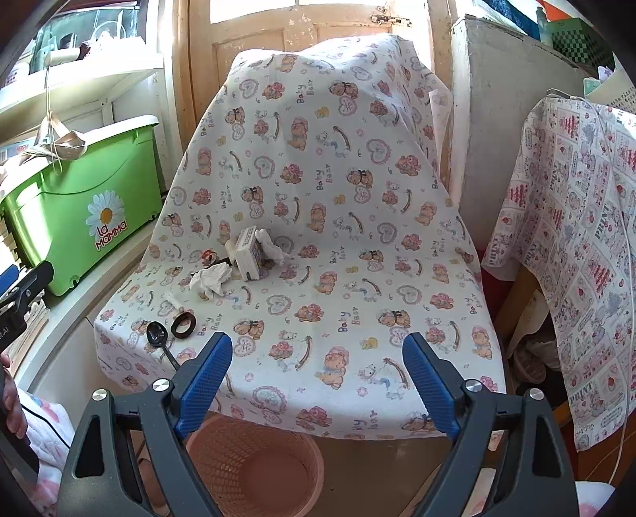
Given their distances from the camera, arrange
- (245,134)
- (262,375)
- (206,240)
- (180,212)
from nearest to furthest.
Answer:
(262,375), (245,134), (180,212), (206,240)

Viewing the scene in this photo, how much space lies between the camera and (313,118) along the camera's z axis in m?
0.287

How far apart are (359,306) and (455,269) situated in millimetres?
171

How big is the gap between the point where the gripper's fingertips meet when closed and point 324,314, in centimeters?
15.2

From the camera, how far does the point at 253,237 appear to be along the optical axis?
336 millimetres

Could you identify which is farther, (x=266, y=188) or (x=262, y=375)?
(x=266, y=188)

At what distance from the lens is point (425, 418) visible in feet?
0.546

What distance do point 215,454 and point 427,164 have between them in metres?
0.621

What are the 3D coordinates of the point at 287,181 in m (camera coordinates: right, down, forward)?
(-0.045, -0.127, 0.342)

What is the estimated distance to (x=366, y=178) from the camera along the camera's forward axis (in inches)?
12.80

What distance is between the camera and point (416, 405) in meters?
0.177

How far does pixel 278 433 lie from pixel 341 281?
1.130 ft

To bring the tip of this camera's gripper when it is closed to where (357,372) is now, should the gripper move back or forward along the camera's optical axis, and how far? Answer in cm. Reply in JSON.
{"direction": "forward", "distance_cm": 8.5}

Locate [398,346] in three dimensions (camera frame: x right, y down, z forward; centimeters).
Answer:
(8.3, 8.1, 23.4)

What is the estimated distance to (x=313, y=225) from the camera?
1.232 ft

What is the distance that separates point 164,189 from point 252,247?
0.482 m

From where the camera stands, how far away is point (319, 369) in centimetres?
21.9

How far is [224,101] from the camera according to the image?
0.293 metres

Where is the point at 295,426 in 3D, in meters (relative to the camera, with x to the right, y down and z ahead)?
(-0.022, 0.157, 0.204)

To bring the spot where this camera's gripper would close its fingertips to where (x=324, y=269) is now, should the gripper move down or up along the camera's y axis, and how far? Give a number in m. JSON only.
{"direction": "up", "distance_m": 0.035}

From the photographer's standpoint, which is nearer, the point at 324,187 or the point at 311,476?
the point at 324,187

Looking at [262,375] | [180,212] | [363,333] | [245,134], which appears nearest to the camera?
[262,375]

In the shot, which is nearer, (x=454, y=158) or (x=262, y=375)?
(x=262, y=375)

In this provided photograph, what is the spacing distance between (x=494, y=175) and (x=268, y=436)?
71.7cm

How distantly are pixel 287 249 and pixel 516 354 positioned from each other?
1.987 ft

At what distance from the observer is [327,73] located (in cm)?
25.6

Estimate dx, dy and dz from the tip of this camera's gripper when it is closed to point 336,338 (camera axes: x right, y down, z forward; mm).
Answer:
(18, 38, 120)
